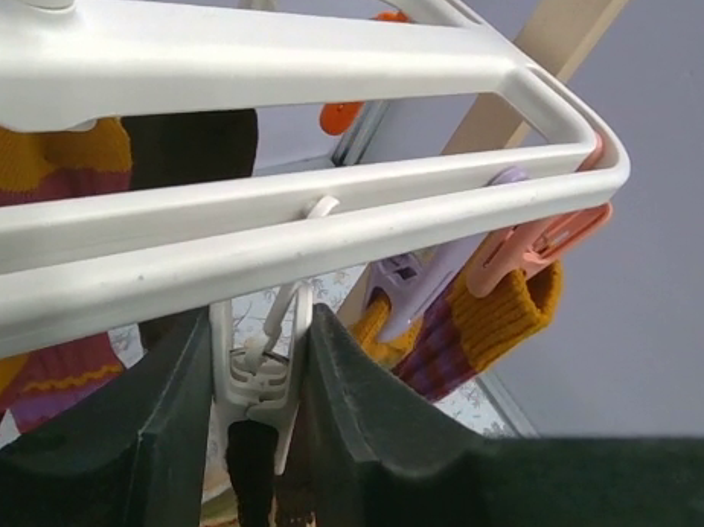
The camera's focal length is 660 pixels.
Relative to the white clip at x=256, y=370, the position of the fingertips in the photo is higher.
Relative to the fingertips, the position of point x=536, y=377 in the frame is lower.
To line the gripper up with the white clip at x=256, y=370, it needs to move 1 mm left.
